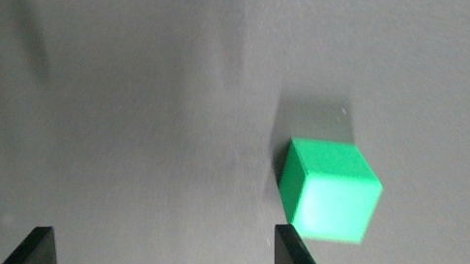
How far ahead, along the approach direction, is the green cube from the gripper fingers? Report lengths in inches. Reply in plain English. 0.3 inches along the approach axis.
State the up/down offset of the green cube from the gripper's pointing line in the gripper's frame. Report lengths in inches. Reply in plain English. Jog 1.0 inches up.
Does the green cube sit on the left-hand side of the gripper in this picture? no
